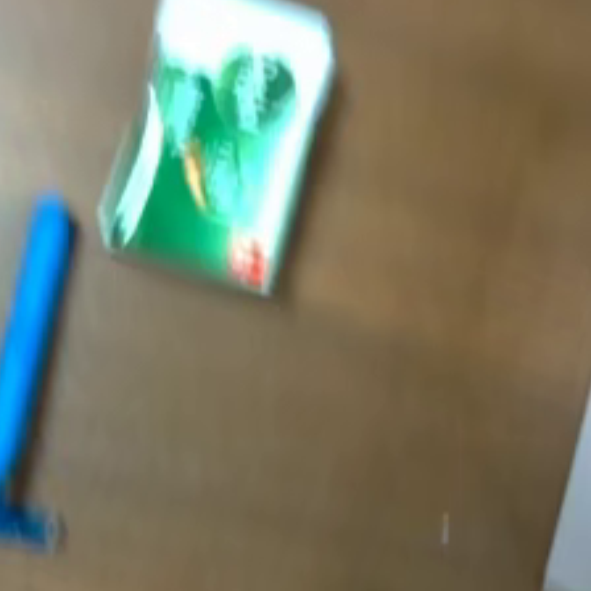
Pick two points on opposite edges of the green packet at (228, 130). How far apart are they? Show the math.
Physical span ≈ 5.3 cm
Edges: (143, 107), (306, 152)
Apparent span = √((306 - 143)² + (152 - 107)²) = 169 px
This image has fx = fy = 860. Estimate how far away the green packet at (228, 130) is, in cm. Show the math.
Depth = focal length × physical span / apparent span = 860 × 5.3 / 169 = 27.0 cm
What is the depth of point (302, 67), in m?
0.283
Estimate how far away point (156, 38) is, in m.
0.299
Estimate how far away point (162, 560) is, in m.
0.305
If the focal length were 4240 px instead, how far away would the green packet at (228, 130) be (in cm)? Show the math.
Depth = focal length × physical span / apparent span = 4240 × 5.3 / 169 = 133.0 cm
